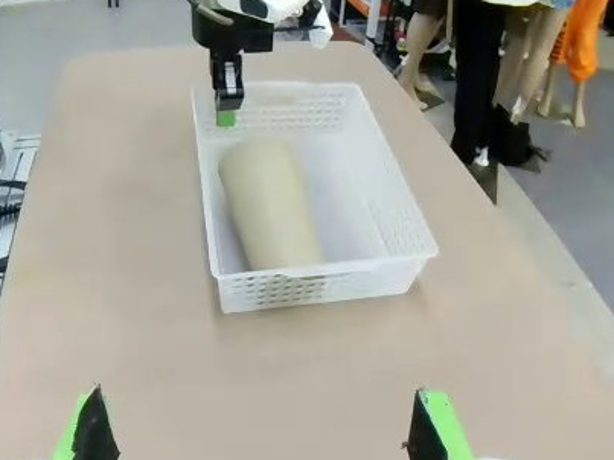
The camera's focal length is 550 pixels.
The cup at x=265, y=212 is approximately 7 centimeters in width.
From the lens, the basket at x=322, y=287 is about 51 centimeters away.
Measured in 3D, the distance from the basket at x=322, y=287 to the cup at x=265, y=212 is 9 centimeters.
